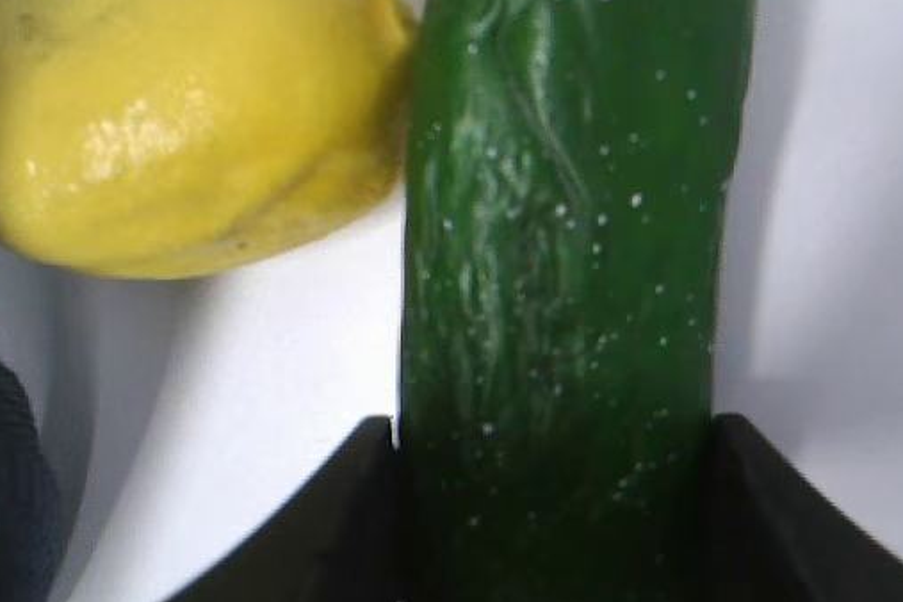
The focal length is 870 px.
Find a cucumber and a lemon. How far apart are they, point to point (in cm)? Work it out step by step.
Cucumber: pixel (565, 255), depth ≈ 9.8 cm
Lemon: pixel (184, 86), depth ≈ 11.1 cm
Offset across the image ≈ 5.3 cm
Depth offset = 11.1 - 9.8 = 1.3 cm
Distance = √(offset across the image² + depth offset²) = √(5.3² + 1.3²) = 5.5 cm
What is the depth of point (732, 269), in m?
0.140
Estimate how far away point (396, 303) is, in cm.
15.6
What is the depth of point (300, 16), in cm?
11.3
